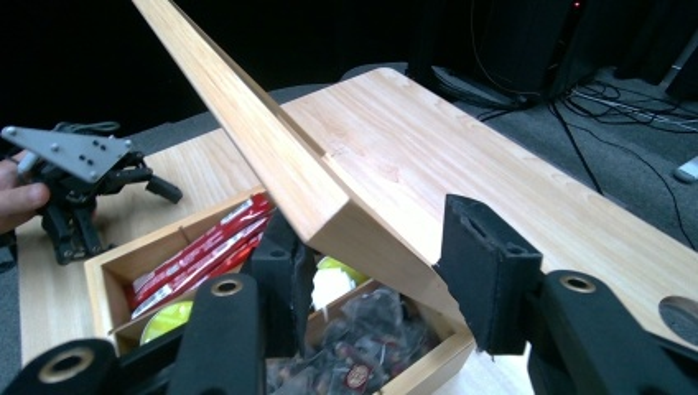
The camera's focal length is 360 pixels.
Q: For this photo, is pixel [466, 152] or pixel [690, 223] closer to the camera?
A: pixel [466, 152]
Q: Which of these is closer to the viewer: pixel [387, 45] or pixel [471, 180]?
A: pixel [471, 180]
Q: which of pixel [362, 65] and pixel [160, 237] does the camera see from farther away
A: pixel [362, 65]
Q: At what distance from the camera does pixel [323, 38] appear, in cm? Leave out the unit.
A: 150
